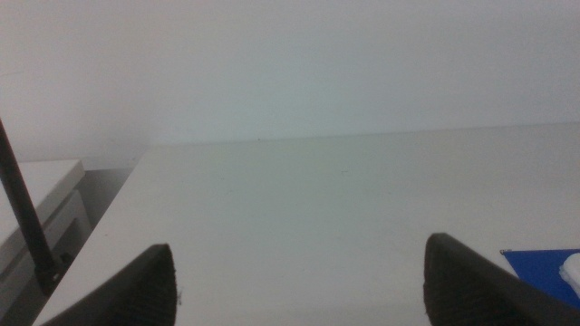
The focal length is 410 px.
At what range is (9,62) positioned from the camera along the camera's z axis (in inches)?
22.92

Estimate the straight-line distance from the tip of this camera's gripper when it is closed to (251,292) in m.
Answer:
0.244

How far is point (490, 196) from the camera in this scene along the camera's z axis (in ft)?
1.531

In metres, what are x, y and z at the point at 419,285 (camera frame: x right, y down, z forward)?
(0.108, 0.102, 0.344)

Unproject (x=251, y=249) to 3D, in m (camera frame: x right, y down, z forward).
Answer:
(-0.037, 0.084, 0.401)

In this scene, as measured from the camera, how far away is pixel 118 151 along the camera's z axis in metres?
0.645

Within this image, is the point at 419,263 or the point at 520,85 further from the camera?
the point at 520,85

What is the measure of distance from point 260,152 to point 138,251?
0.252 metres

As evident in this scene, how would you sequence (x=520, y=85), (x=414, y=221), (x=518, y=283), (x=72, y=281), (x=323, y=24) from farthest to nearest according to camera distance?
(x=520, y=85) → (x=323, y=24) → (x=414, y=221) → (x=72, y=281) → (x=518, y=283)

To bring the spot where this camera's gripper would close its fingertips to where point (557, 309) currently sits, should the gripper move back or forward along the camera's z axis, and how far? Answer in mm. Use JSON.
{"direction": "back", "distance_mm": 43}

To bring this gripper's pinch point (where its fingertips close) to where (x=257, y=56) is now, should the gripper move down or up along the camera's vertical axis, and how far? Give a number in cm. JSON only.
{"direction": "up", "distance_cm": 18.3}

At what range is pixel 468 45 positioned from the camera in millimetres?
581

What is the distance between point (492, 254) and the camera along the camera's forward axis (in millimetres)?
375

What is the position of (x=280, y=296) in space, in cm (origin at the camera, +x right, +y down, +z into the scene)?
(-0.8, 11.1, 34.1)

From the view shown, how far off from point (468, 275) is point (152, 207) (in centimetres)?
43.8

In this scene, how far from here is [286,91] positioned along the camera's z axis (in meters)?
0.605

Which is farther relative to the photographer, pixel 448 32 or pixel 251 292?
pixel 448 32

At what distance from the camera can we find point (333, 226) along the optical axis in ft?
1.404

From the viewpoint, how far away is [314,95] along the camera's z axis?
60.9cm

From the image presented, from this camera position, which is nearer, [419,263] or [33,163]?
[419,263]

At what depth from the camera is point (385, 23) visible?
56.6cm

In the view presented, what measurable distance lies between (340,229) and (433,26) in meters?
0.330

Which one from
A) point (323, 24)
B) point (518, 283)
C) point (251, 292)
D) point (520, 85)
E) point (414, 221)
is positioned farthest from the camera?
point (520, 85)

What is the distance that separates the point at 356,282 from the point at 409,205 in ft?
0.465

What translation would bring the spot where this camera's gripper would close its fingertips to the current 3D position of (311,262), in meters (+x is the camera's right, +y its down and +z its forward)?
(0.016, 0.060, 0.260)

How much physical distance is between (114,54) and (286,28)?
0.803 ft

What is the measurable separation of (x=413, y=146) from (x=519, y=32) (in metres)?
0.212
